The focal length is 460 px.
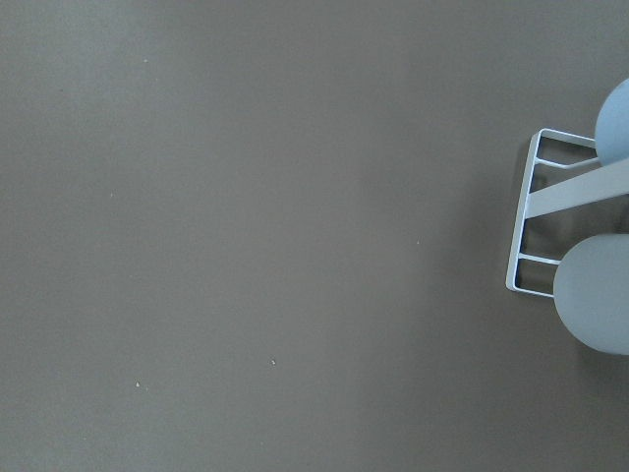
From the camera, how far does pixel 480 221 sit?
0.37m

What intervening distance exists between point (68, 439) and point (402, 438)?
262 mm

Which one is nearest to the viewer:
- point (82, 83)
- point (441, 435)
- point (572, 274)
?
point (572, 274)

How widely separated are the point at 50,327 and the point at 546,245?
15.90 inches

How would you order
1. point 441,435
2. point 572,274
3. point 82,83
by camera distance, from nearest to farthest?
point 572,274
point 441,435
point 82,83

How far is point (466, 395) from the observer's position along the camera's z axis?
1.177 ft

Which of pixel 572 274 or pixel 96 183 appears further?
pixel 96 183

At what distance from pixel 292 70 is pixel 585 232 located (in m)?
0.27

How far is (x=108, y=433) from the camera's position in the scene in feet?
1.18

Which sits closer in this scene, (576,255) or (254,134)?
(576,255)

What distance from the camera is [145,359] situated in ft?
1.19

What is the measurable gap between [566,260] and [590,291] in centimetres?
2.9

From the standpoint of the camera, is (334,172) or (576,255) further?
(334,172)

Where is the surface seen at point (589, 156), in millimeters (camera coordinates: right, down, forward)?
(225, -67, 374)

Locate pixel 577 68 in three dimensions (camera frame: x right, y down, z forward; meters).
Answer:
(0.219, -0.142, 0.379)

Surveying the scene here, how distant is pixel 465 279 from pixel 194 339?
222 mm

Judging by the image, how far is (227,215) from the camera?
0.37 metres

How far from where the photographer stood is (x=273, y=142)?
37.6 cm

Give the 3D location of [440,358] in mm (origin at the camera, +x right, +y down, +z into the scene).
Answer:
(99, 95, 361)

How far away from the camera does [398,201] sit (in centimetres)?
37.1

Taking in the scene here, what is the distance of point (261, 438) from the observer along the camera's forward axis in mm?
357

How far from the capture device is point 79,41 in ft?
1.26

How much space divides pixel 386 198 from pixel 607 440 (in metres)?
0.26
